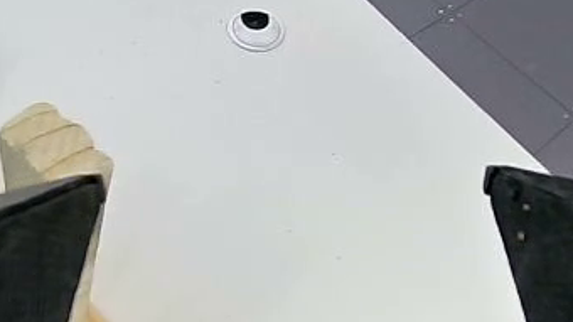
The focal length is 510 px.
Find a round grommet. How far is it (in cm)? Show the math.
Location: (257, 31)
Edges: (230, 31), (283, 31)
Size in pixels = 283 − 230 = 53 px
Physical size ≈ 5.3 cm
Distance = focal length × physical size ÷ size in pixels = 510 × 5.3 ÷ 53 = 51.0 cm
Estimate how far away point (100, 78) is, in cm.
45.7
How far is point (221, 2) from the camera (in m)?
0.521
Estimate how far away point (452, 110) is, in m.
0.486
